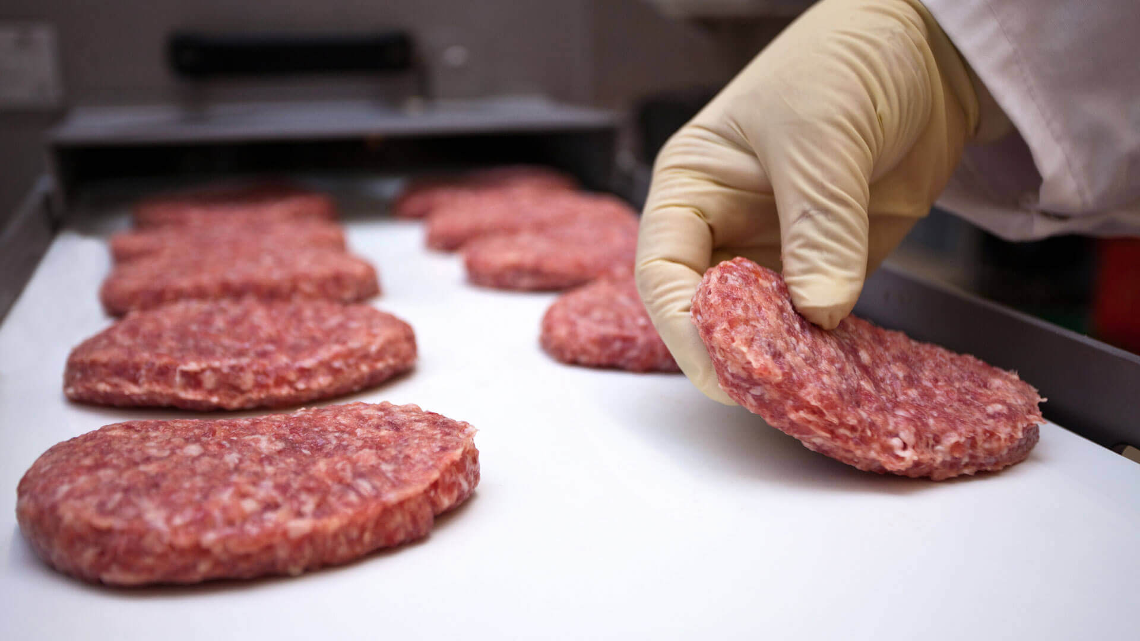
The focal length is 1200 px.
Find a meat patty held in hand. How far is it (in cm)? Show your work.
Position in the image: (860, 384)
Endpoints: (692, 316), (1027, 453)
Size in pixels = √((1027 - 692)² + (453 - 316)²) = 362 px
Actual size ≈ 10.1 cm
Distance = focal length · actual size / size in pixels = 1200 · 10.1 / 362 = 33.5 cm
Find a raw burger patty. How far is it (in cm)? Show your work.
Position in the image: (242, 492)
Endpoints: (19, 519), (478, 465)
Size in pixels = √((478 - 19)² + (519 - 465)²) = 462 px
Actual size ≈ 11.6 cm
Distance = focal length · actual size / size in pixels = 1200 · 11.6 / 462 = 30.1 cm
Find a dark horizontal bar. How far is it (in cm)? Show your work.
Position in the image: (288, 54)
Endpoints: (168, 54), (412, 54)
Size in pixels = 412 - 168 = 244 px
Actual size ≈ 16.0 cm
Distance = focal length · actual size / size in pixels = 1200 · 16.0 / 244 = 78.7 cm
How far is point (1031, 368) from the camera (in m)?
0.388
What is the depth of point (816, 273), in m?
0.351
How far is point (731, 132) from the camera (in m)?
0.385
